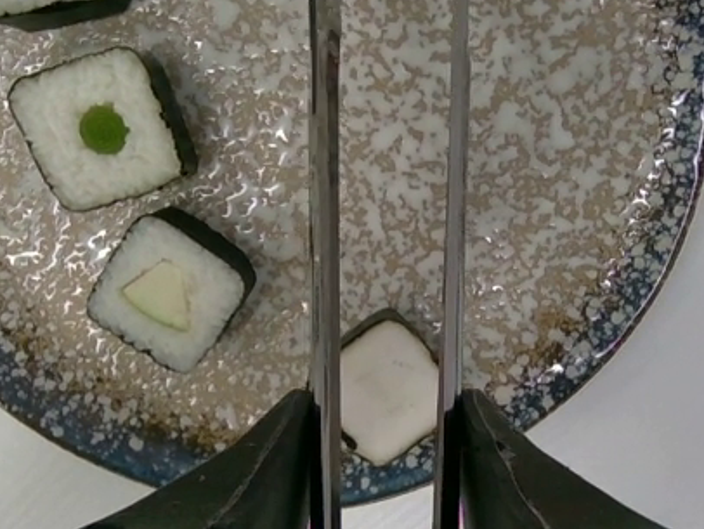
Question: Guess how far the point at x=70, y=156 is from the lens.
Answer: 20.9 cm

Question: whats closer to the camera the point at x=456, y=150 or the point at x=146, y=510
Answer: the point at x=146, y=510

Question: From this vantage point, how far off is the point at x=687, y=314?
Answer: 24.2 cm

